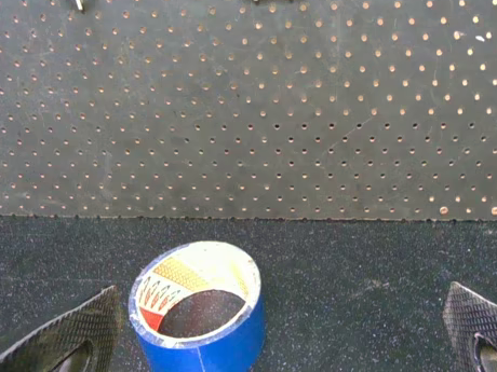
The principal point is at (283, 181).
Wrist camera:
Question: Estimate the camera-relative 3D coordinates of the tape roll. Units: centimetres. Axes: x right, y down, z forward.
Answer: [-7.3, 9.6, 29.4]

